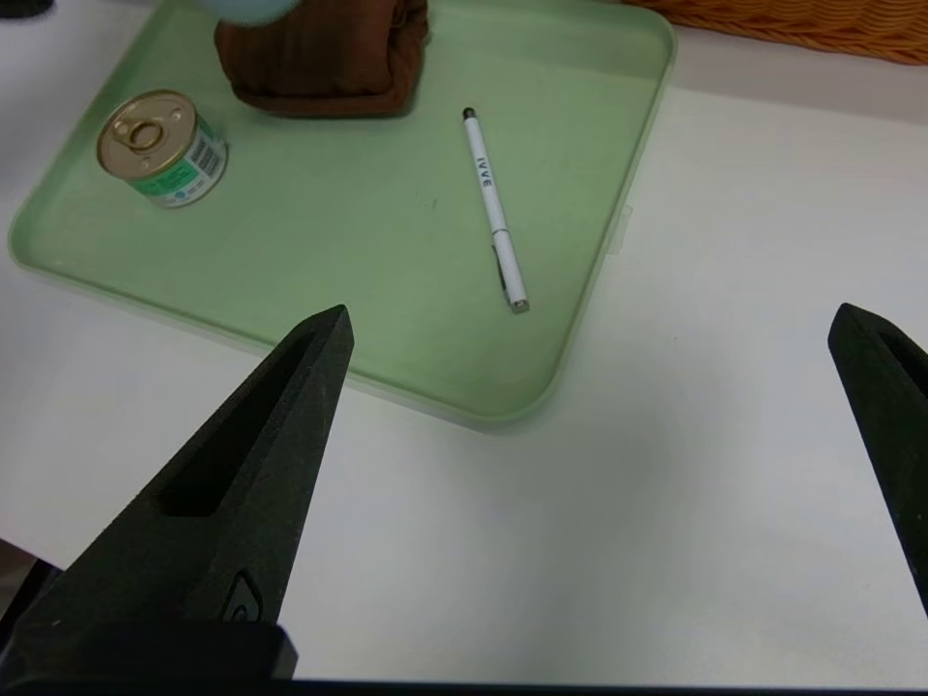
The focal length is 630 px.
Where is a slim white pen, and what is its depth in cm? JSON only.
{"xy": [510, 274], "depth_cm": 32.8}
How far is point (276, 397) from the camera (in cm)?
9.3
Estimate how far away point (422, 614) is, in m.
0.288
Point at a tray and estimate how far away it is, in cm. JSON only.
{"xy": [338, 220], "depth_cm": 37.0}
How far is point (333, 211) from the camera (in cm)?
37.3
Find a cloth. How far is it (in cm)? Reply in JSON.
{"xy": [325, 64], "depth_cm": 35.5}
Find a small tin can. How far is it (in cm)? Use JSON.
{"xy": [162, 151], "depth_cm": 37.0}
